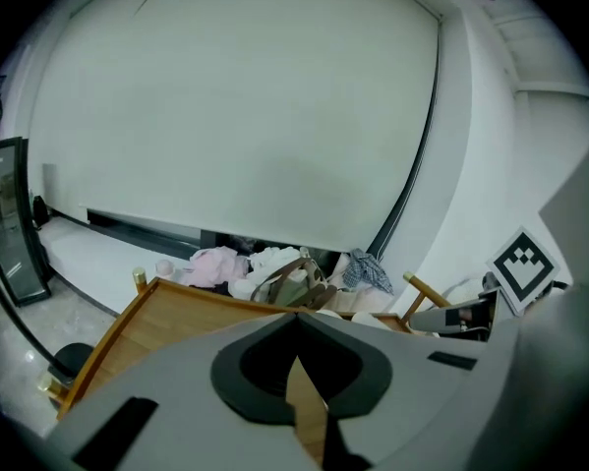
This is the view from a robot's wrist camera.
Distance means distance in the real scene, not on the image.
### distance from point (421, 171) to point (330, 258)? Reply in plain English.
Point (421, 171) and point (330, 258) sit about 71.7 centimeters from each other.

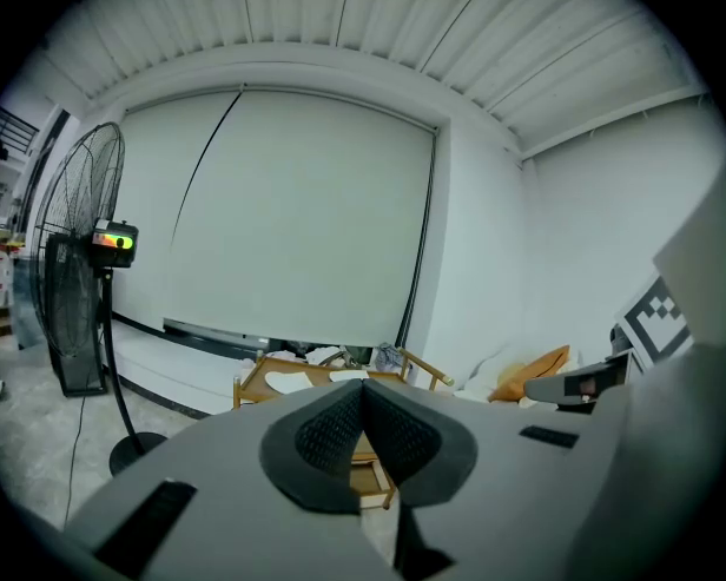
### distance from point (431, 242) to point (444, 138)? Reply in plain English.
Point (431, 242) and point (444, 138) sit about 90.3 centimeters from each other.

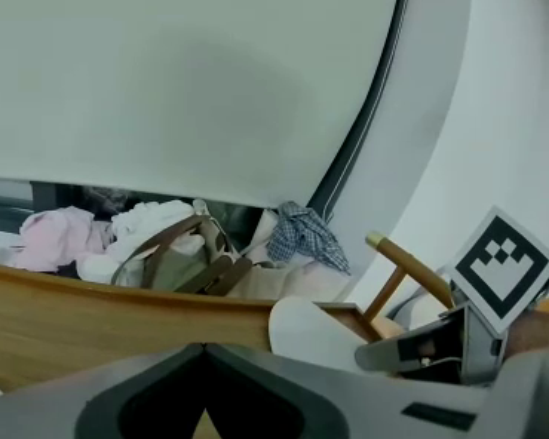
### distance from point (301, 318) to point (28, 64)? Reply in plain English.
Point (301, 318) and point (28, 64) sit about 71.2 centimeters from each other.

